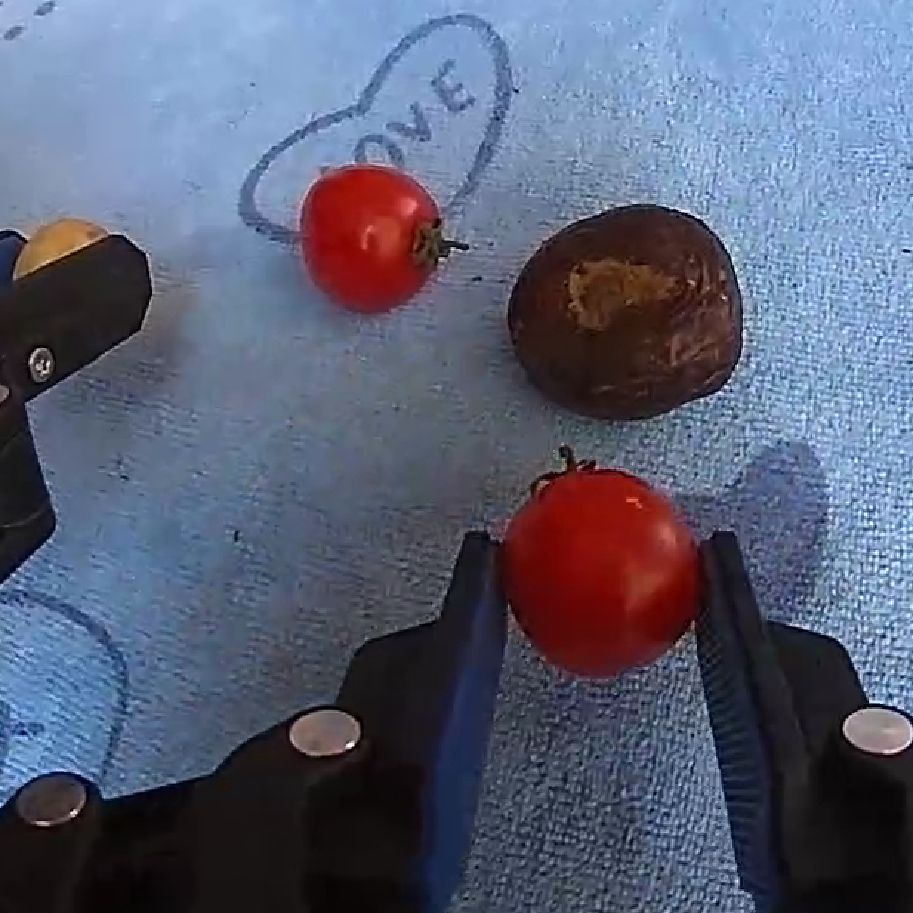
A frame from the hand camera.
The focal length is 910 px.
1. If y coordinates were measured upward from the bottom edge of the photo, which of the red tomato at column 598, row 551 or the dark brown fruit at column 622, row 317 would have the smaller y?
the red tomato
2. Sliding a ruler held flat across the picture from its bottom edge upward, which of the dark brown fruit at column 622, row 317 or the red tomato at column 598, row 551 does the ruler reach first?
the red tomato
